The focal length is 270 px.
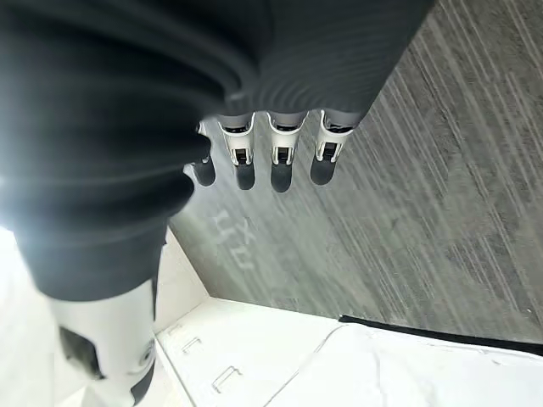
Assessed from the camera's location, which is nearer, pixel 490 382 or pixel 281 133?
pixel 281 133

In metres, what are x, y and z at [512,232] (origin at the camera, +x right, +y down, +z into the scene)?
(0.558, 0.033, 0.585)

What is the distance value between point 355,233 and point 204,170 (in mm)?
841

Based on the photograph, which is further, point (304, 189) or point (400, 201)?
point (304, 189)

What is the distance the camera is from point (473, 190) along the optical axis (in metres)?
0.607

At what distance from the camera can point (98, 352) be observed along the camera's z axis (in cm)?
6.5

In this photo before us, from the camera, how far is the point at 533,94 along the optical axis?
46.1 centimetres

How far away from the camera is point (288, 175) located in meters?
0.190

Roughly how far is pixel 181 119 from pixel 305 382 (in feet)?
3.506

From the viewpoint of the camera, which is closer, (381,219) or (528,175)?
(528,175)

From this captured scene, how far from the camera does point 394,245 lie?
83.2 cm

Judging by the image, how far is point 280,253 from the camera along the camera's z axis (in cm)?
137.2

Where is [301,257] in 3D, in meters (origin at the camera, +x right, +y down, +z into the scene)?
(0.200, 0.186, 1.242)

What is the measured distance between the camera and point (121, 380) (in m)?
0.072

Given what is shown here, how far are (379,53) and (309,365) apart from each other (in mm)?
1104

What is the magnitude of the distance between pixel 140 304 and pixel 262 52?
0.224 feet

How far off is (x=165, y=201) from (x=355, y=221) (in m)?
0.911

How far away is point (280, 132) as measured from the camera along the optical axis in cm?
15.5

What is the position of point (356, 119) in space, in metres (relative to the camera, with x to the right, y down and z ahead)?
(0.047, -0.046, 0.127)

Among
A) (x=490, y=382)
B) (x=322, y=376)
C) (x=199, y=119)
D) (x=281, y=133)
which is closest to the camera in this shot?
(x=199, y=119)

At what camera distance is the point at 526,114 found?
1.579ft

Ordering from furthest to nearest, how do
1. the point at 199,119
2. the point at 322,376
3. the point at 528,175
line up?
the point at 322,376 > the point at 528,175 > the point at 199,119
